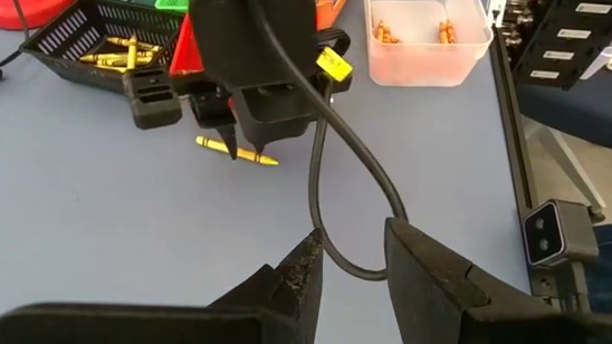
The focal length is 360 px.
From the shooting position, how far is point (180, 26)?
43.0 cm

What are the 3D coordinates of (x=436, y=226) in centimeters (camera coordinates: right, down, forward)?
(11.9, 5.0, 32.9)

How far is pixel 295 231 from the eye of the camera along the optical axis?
0.329 metres

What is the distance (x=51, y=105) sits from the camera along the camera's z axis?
0.420 m

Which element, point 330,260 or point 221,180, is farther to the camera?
point 221,180

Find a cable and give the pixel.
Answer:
(315, 181)

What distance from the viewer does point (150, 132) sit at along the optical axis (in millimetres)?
395

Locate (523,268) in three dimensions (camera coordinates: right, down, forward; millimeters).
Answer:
(188, 83, 306)

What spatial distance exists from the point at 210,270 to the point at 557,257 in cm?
27.5

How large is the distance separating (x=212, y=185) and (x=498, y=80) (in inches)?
13.76

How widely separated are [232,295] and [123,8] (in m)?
0.482

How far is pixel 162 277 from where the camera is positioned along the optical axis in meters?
0.309

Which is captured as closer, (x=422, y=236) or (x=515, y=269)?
(x=422, y=236)

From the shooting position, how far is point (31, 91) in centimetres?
43.4

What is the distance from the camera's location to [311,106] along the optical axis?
243 millimetres

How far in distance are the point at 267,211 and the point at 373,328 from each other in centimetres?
13.7

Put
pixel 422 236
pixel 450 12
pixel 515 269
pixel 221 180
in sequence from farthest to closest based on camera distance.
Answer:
1. pixel 450 12
2. pixel 221 180
3. pixel 515 269
4. pixel 422 236

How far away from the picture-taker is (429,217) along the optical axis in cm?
33.4
